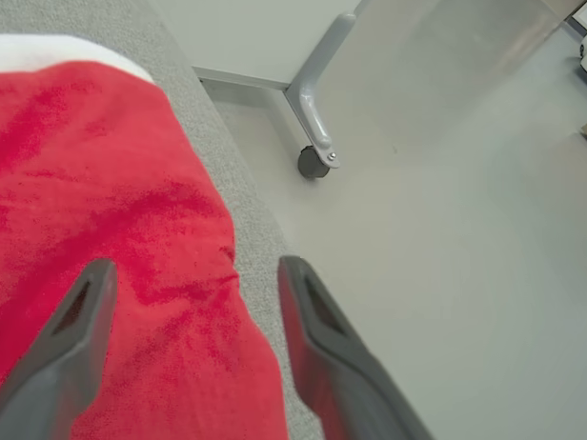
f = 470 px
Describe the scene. An open gripper is above a red cloth lying on a grey surface, with something white showing at the cloth's upper edge. Beyond the surface is a pale, shiny floor, where a grey metal leg with a black caster wheel stands.
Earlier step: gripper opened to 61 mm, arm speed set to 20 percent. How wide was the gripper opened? 61 mm
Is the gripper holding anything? No, its fingers are open and don't appear to be holding anything.
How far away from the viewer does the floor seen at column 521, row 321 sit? 1.3 metres
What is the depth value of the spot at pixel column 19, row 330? 0.1 metres
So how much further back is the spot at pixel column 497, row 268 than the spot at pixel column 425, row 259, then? 0.2 metres
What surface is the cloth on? A grey, speckled surface, likely a tabletop.
